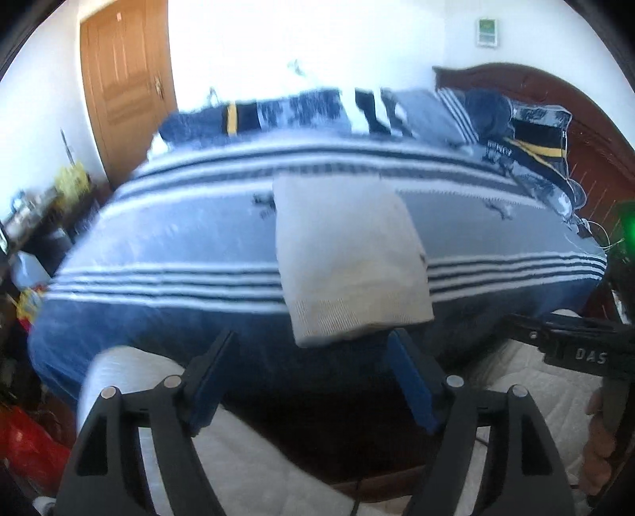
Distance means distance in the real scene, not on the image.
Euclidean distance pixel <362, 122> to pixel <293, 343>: 103 cm
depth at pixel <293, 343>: 29 cm
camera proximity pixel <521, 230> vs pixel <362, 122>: pixel <521, 230>
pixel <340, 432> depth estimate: 24 cm
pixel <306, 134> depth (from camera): 89 cm
